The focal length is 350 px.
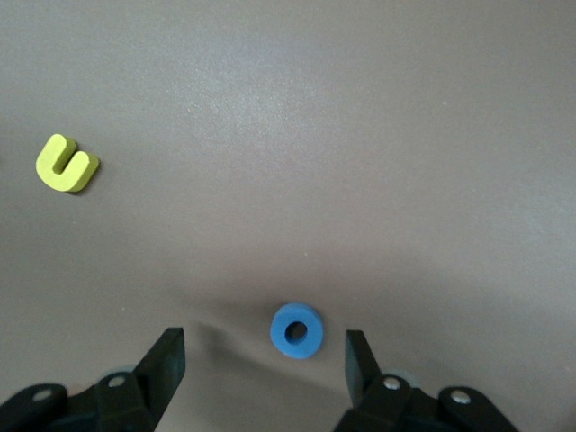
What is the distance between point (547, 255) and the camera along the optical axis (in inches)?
6.49

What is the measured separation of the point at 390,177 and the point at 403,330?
75mm

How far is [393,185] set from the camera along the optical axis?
16.8 cm

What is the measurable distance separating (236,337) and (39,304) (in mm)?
106

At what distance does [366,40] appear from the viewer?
6.55 inches

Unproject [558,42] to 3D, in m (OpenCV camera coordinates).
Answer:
(0.125, -0.081, 0.161)

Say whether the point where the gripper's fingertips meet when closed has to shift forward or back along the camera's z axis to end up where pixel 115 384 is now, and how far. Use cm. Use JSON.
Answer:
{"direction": "back", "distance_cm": 5.5}

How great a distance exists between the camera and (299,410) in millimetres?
175

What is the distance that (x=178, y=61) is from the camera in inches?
6.78

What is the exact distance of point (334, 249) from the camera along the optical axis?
0.171 m

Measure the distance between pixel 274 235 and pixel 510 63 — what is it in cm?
13.8

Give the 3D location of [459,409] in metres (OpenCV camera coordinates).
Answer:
(0.047, 0.054, 0.097)

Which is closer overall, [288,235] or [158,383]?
[158,383]

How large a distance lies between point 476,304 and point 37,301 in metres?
0.224

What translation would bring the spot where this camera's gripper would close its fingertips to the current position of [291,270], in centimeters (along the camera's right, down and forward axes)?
(1.1, -3.3, 0.9)

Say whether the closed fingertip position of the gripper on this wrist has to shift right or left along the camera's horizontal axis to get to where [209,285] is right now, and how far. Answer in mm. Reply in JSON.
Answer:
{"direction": "left", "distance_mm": 30}

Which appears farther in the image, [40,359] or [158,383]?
[40,359]

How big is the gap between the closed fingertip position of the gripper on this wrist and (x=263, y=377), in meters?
0.025

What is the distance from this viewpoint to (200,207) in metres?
0.174

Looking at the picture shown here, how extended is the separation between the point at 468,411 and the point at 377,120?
0.407 ft

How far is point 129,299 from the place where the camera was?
7.03 inches

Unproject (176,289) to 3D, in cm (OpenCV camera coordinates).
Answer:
(-5.8, 3.7, 17.7)

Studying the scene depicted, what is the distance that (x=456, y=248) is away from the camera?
16.7 centimetres

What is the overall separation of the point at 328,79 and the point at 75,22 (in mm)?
131
